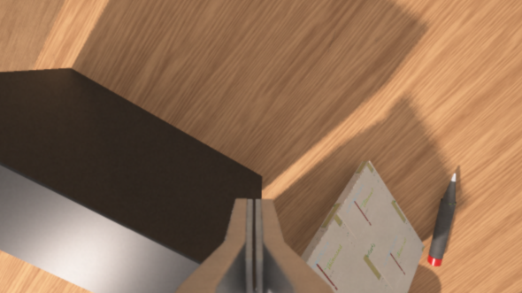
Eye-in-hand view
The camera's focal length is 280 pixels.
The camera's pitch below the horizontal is 72°.
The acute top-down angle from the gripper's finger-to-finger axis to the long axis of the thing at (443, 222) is 89°.
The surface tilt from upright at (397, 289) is 46°.
